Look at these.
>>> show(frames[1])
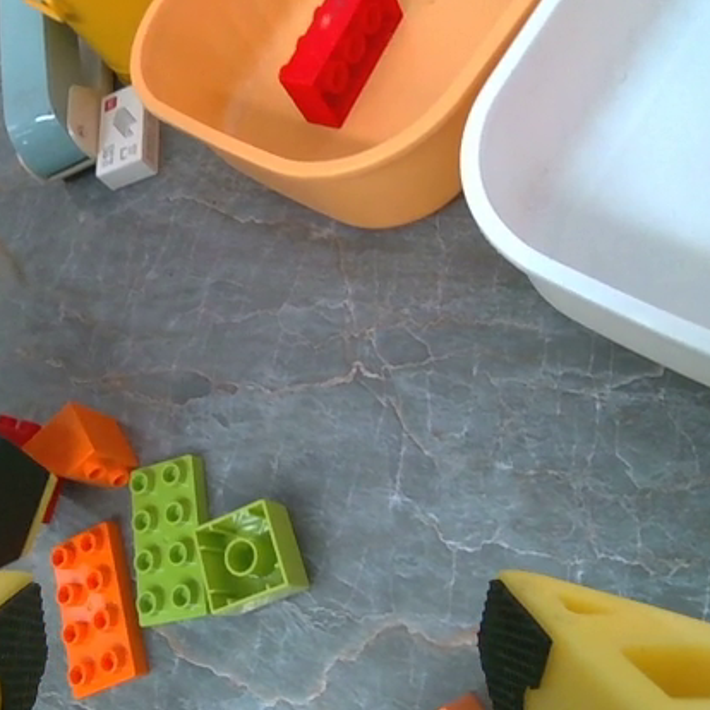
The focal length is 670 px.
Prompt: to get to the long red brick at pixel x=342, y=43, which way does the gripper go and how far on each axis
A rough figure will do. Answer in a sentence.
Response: Reaching the long red brick at pixel x=342, y=43 means the fingers travel 1in right, 3in up and 10in forward.

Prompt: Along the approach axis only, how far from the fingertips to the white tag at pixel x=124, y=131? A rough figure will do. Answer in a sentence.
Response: Along the tool axis, the white tag at pixel x=124, y=131 sits beyond the tool tip by 12in.

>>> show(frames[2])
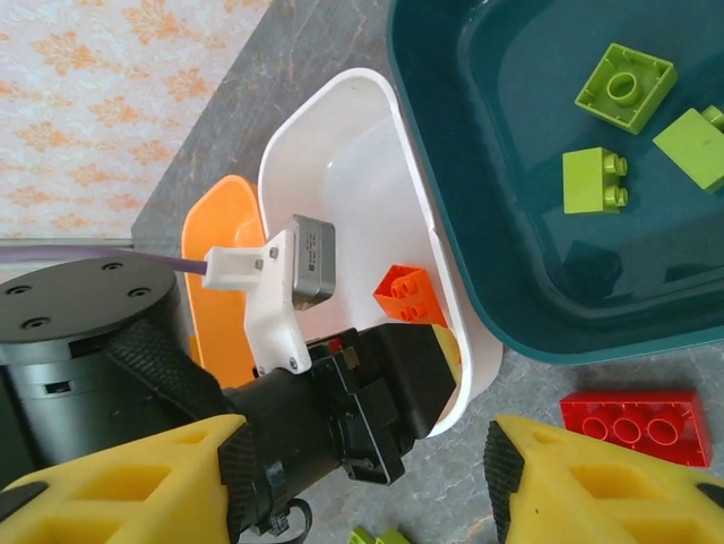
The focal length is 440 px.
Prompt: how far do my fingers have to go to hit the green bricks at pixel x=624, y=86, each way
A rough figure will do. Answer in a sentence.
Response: In the tool frame, the green bricks at pixel x=624, y=86 are offset from the fingertips by 5in right, 2in up and 7in forward.

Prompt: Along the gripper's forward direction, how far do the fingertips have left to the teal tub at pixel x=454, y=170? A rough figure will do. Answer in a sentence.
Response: In the pointing direction, the distance still to close between the jaws and the teal tub at pixel x=454, y=170 is 8in.

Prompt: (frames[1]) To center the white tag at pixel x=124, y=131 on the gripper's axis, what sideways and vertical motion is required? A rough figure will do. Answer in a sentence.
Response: Depth aside, aligning with the white tag at pixel x=124, y=131 needs a move of 3in left and 1in up.

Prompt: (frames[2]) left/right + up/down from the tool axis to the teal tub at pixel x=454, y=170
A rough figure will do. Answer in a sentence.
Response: Centering the claw on the teal tub at pixel x=454, y=170 means moving it 2in right and 0in up.

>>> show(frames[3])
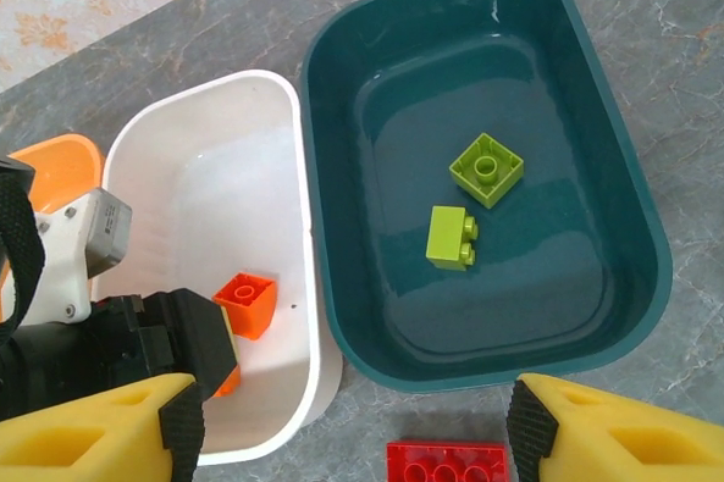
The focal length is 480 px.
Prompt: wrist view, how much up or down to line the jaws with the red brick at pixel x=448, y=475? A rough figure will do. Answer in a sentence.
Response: On the wrist cam picture, the red brick at pixel x=448, y=475 is away from where the fingers aim, vertically, by 6in down.

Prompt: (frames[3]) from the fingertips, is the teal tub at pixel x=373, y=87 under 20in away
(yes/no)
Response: yes

